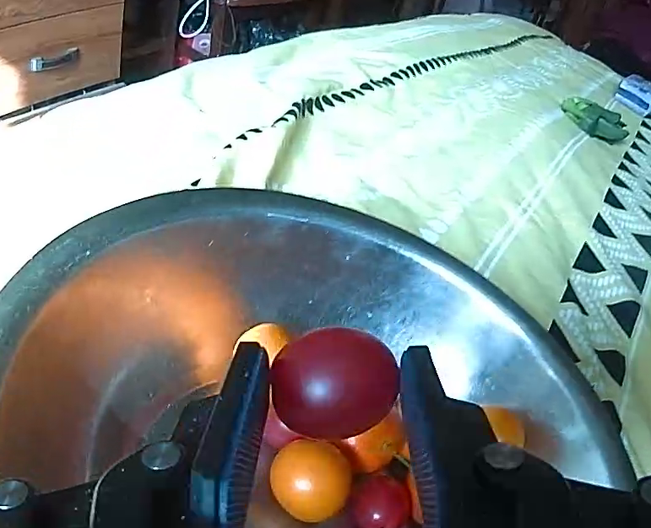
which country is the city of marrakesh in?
morocco

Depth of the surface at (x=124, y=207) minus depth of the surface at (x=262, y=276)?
-53 millimeters

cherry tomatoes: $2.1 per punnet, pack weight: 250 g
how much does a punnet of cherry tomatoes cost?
a punnet of cherry tomatoes costs $2.1.

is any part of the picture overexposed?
yes, the left side of the cloth is washed out

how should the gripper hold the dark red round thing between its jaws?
hold it gently but firmly so it doesn't get squashed or slip out.

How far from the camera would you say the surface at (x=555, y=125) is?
643 millimeters

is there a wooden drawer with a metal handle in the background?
yes, at the top left

